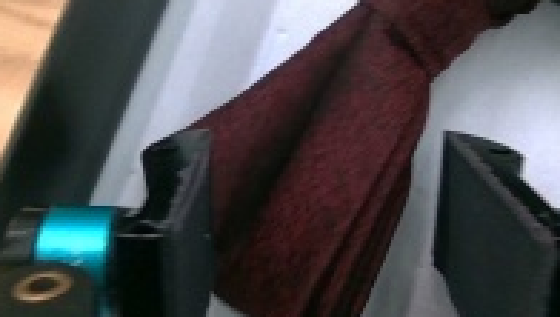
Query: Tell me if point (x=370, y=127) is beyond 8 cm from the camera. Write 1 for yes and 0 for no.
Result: 1
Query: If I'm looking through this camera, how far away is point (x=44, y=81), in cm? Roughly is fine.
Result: 11 cm
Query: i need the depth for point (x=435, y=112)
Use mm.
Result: 123 mm
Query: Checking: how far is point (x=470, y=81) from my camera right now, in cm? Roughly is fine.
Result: 12 cm
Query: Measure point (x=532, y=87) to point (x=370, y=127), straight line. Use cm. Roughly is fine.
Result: 4 cm
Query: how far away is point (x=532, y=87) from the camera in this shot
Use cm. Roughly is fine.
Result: 12 cm
